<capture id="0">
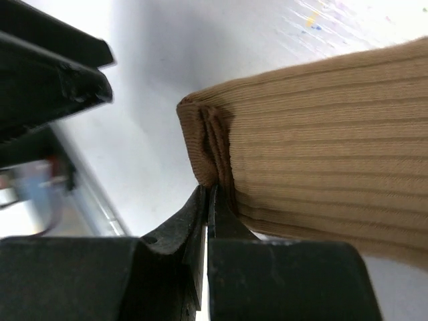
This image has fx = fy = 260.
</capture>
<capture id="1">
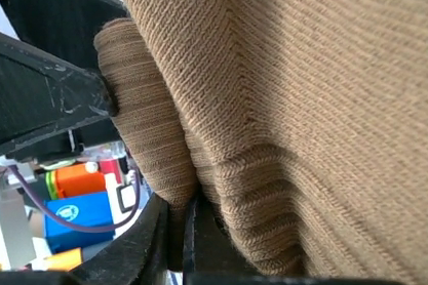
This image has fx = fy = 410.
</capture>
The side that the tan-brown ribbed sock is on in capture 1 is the left.
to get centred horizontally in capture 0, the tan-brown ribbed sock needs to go left.
